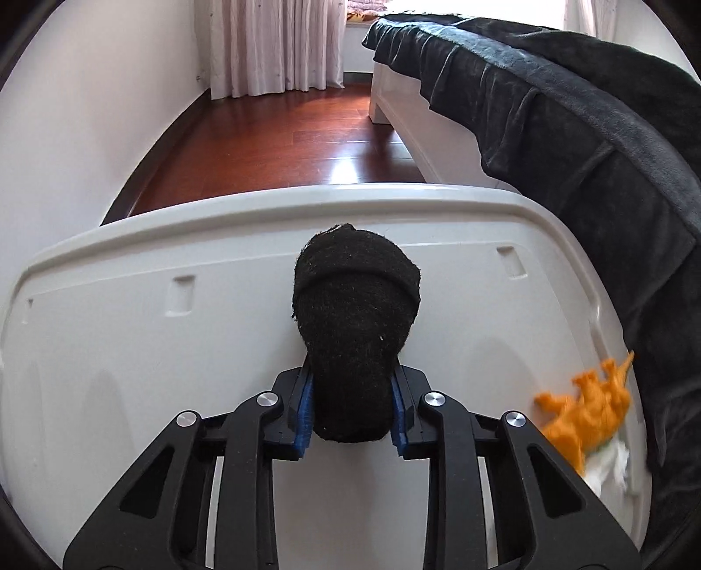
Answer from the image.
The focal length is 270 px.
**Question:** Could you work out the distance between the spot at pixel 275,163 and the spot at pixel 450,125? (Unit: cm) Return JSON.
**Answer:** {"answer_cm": 61}

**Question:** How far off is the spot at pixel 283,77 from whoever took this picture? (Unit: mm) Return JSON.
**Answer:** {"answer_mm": 1174}

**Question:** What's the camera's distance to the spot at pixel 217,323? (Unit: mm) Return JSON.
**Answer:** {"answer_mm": 134}

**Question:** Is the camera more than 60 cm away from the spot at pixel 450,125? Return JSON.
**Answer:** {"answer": false}

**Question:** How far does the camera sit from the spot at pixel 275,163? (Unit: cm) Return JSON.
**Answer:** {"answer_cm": 84}

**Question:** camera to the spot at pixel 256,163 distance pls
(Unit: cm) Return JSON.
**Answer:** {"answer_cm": 84}

